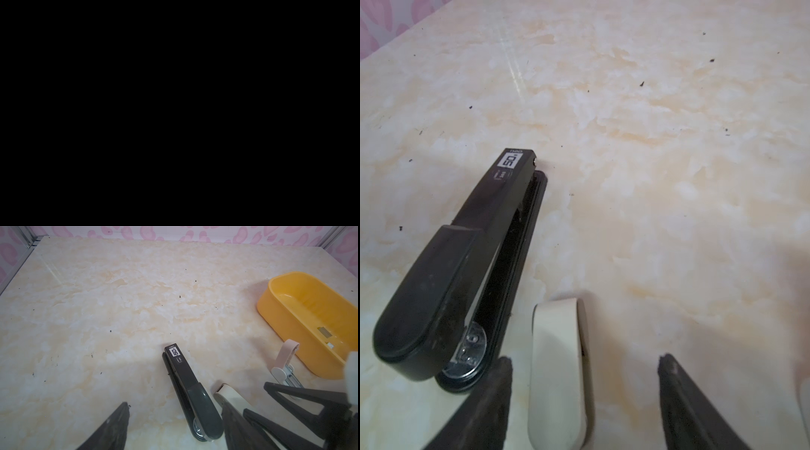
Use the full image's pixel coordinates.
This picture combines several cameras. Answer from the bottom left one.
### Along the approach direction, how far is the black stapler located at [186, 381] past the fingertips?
roughly 80 millimeters

